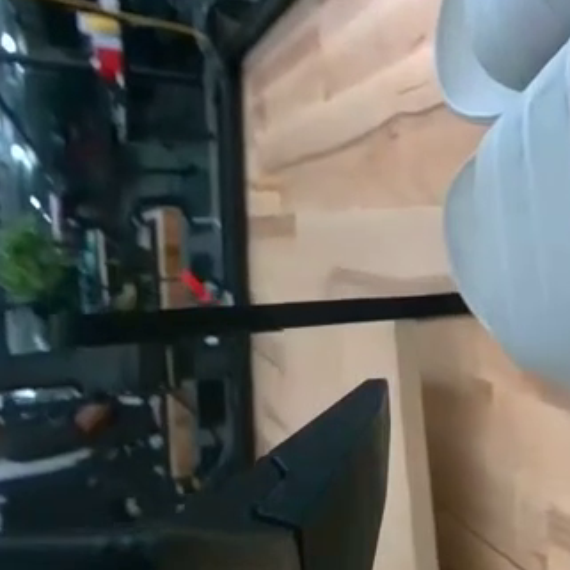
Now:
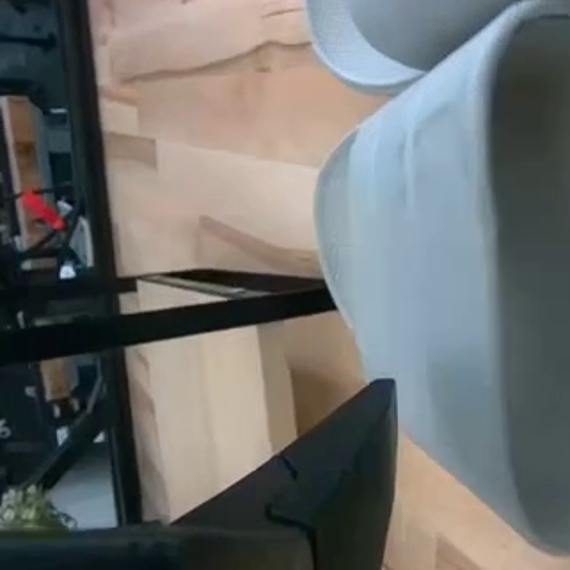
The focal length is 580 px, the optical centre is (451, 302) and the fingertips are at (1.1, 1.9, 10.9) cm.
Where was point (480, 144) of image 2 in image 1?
out of view
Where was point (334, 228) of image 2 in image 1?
[462, 237]
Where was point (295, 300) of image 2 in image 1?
[427, 300]
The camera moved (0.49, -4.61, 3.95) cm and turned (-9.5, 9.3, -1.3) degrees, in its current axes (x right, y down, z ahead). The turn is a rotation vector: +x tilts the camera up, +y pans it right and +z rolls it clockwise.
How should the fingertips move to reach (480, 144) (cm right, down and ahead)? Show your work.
Same point in image 1: out of view, so can't triangulate
Depth ≈ 9.4 cm
Right of the camera = (x - centre x) × depth / focal length = (480 - 451) × 9.4 / 580 = 0.5 cm
Down from the camera = (y - centre y) × depth / focal length = (144 - 302) × 9.4 / 580 = -2.6 cm
Offset = (right, down, depth) - fingertips = (0.5, -2.6, 9.4) - (1.1, 1.9, 10.9) = (-0.6, -4.5, -1.5) cm
Would the fingertips close on that exact spot? no
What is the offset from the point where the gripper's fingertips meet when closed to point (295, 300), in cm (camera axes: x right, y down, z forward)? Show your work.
Same point in image 1: (427, 300)
Lens distortion: small
Without the rotation = (427, 300) rotated by (9.5, -9.3, 1.3) degrees = (331, 200)
Shift in y = 200 - 300 = -100 px
Pixels from centre = 200 - 302 = -102 px
Depth = (focal length × move down - pixels from centre × move ahead) / shift = (580 × (-4.61) - (-102) × 3.95) / (-100) = (-2673.8 - (-402.9)) / (-100) = -2270.9 / (-100) = 22.7 cm
Right of the camera = (x - centre x) × depth / focal length = (295 - 451) × 22.7 / 580 = -6.1 cm
Down from the camera = (y - centre y) × depth / focal length = (300 - 302) × 22.7 / 580 = -0.1 cm
Offset = (right, down, depth) - fingertips = (-6.1, -0.1, 22.7) - (1.1, 1.9, 10.9) = (-7.2, -2.0, 11.8) cm
Would the fingertips close on that exact spot? no
